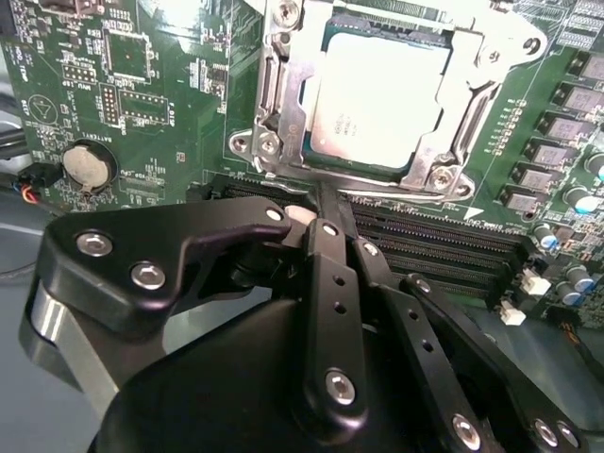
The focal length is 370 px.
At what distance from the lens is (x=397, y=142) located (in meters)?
0.141

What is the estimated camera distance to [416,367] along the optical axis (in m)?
0.077

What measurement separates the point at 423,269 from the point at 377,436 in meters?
0.125

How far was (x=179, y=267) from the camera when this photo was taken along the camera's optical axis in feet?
0.246

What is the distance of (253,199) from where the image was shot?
0.367 feet

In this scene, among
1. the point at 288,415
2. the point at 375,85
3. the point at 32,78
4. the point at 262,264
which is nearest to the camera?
the point at 288,415

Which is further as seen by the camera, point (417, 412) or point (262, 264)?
point (262, 264)

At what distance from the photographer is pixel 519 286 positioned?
165 mm

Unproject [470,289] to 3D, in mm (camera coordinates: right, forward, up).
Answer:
(83, 181, -32)

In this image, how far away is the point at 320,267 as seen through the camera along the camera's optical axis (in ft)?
0.304

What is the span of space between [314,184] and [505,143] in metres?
0.077

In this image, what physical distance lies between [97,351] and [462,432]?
0.065m

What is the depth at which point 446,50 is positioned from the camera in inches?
4.84

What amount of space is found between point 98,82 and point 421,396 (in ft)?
0.516

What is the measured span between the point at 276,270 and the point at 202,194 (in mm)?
58

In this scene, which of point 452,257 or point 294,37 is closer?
point 294,37

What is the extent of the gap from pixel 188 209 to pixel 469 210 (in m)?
0.123

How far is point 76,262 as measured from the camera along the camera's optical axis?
0.211ft

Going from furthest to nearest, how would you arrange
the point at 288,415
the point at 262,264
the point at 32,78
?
the point at 32,78 → the point at 262,264 → the point at 288,415

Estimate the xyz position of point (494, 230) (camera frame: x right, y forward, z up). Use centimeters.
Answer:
(8.7, 16.6, -0.3)

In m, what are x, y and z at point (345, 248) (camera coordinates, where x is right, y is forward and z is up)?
(0.015, 0.125, -0.008)

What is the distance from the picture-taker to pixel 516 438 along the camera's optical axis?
0.257ft

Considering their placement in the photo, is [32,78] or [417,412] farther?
[32,78]
